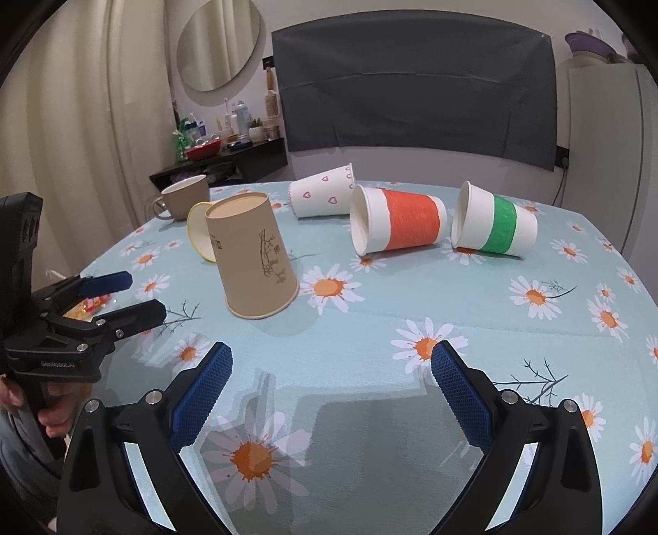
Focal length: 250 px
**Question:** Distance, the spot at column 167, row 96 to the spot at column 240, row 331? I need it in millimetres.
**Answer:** around 1490 millimetres

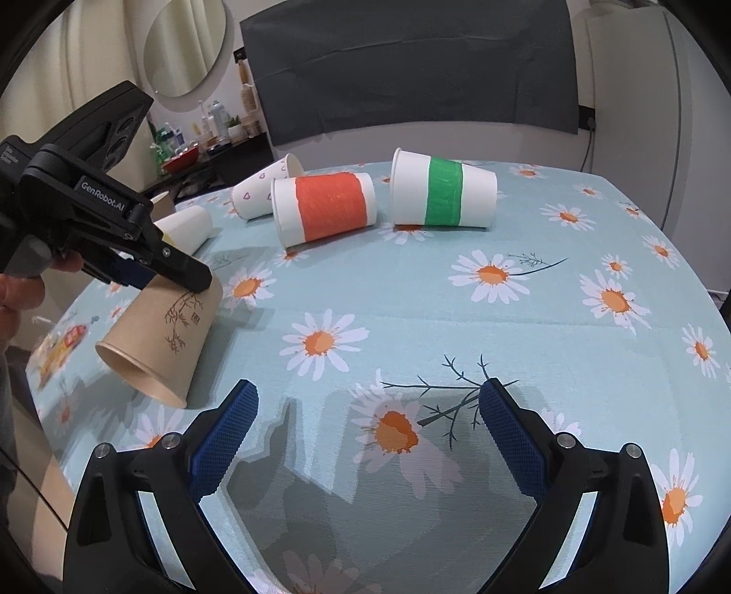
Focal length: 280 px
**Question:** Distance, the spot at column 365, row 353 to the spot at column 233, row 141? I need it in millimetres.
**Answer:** around 1142 millimetres

